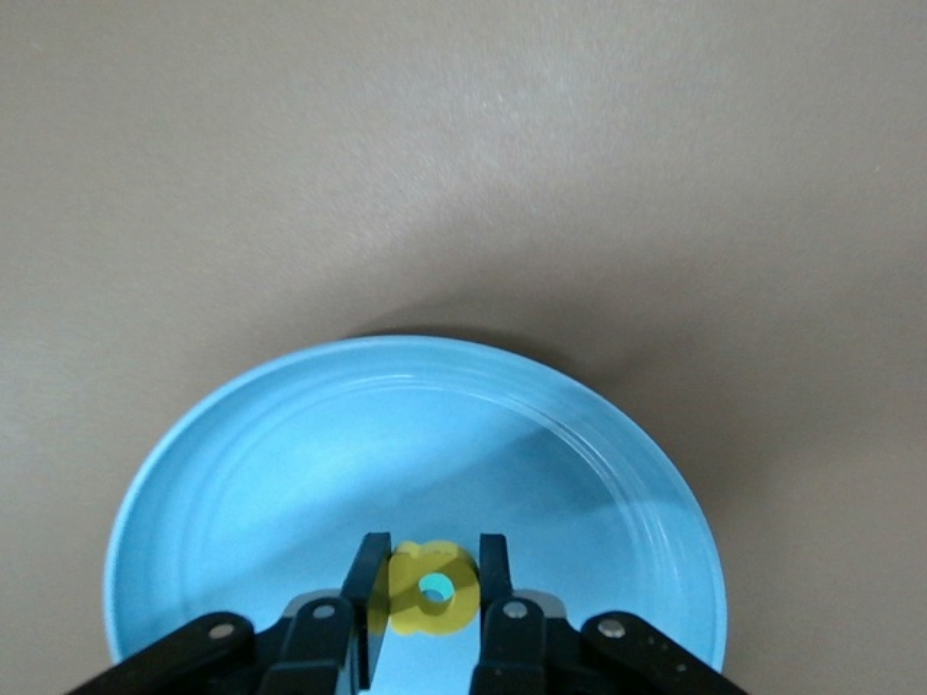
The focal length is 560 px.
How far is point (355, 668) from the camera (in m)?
0.119
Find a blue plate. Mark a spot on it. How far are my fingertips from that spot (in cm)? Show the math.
Where the fingertips would meet: at (432, 566), depth ~ 16.4 cm
Blue plate: at (423, 440), depth ~ 18.2 cm
Ahead = object depth - fingertip depth = 18.2 - 16.4 = 1.8 cm
Right of the fingertips ~ -0.4 cm
Down from the fingertips ~ -3.4 cm
Straight-line distance = sqrt(ahead**2 + right**2 + down**2) = sqrt(1.8**2 + (-0.4)**2 + (-3.4)**2) = 3.9 cm
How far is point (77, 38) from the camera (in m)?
0.168
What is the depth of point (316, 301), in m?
0.183
